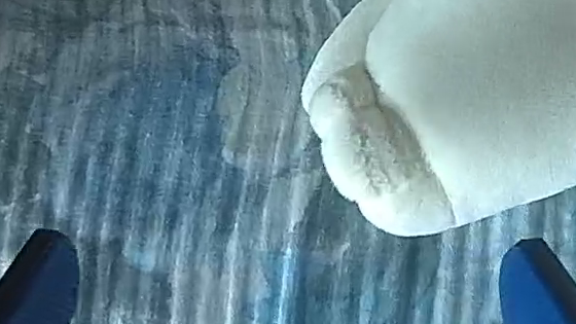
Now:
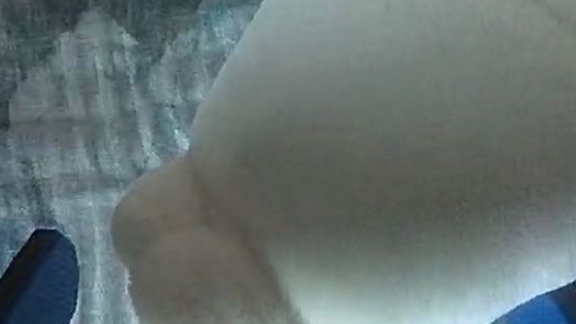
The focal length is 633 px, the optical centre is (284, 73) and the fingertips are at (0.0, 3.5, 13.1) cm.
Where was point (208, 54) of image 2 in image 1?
out of view
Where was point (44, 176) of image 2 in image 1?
[229, 15]
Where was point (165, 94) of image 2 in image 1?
out of view
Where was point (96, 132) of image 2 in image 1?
out of view
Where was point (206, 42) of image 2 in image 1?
out of view
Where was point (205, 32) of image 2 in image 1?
out of view
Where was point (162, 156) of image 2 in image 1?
[316, 15]
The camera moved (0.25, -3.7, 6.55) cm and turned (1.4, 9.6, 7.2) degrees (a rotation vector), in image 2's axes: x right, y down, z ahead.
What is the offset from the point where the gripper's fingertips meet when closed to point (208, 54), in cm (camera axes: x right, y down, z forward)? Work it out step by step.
Match in image 1: out of view, so can't triangulate
Estimated depth: about 16.9 cm
Right of the camera = (x - centre x) * depth / focal length = (208 - 284) * 16.9 / 633 = -2.0 cm
Down from the camera = (y - centre y) * depth / focal length = (54 - 73) * 16.9 / 633 = -0.5 cm
From the fingertips = (right, down, depth) - fingertips = (-2.0, -0.5, 16.9) - (0.0, 3.5, 13.1) = (-2.0, -4.0, 3.8) cm
Between the fingers? no
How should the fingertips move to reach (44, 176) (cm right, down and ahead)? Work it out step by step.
Match in image 1: (229, 15)
Lens distortion: significant, but it mostly cancels in the depth
With the camera's turn undone = (229, 15) rotated by (-1.4, -9.6, -7.2) degrees = (114, 43)
Parallax in y = 43 - 176 = -133 px
Pixels from centre = 43 - 73 = -30 px
Depth = (focal length * move down - pixels from centre * move ahead) / parallax = (633 * (-3.7) - (-30) * 6.55) / (-133) = (-2342.1 - (-196.5)) / (-133) = -2145.6 / (-133) = 16.1 cm
Right of the camera: about -6.5 cm
Down from the camera: about 2.8 cm
From the fingertips = (right, down, depth) - fingertips = (-6.5, 2.8, 16.1) - (0.0, 3.5, 13.1) = (-6.5, -0.7, 3.0) cm
Between the fingers? no
